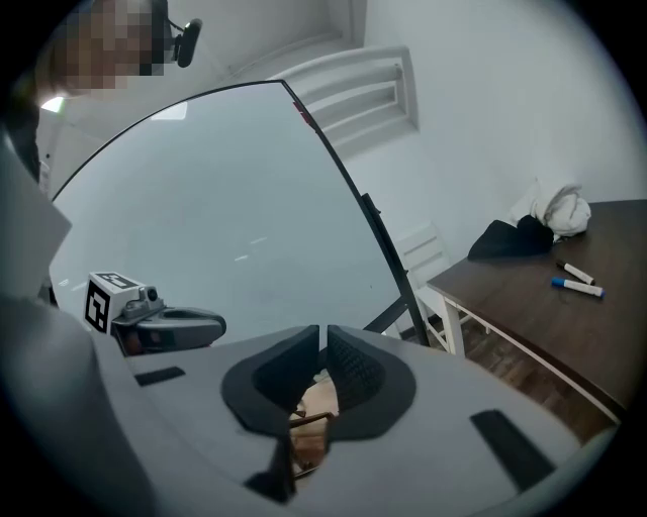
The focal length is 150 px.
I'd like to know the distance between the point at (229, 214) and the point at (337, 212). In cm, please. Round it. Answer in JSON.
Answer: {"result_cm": 25}
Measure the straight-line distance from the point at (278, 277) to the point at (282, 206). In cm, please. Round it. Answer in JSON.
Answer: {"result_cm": 16}
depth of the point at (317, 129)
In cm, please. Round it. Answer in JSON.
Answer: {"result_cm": 39}
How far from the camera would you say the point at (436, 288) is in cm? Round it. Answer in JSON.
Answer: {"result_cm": 49}
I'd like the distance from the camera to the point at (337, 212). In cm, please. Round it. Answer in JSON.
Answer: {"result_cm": 38}
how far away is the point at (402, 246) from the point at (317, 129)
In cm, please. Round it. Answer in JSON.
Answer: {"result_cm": 97}
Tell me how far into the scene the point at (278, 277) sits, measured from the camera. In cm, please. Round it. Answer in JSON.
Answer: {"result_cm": 32}
